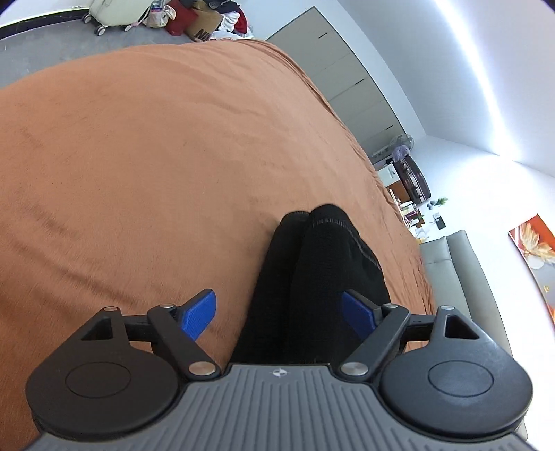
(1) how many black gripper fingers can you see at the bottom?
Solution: there are two black gripper fingers.
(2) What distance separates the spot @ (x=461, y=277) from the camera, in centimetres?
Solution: 158.6
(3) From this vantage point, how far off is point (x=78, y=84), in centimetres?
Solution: 17.2
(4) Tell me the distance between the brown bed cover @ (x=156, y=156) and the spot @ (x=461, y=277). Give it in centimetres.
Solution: 205.8
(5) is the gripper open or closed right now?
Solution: it's open
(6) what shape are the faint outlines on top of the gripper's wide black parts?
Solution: round, like circles
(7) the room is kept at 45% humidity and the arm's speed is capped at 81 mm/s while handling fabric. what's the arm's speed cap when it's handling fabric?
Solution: the speed cap is 81 mm/s.
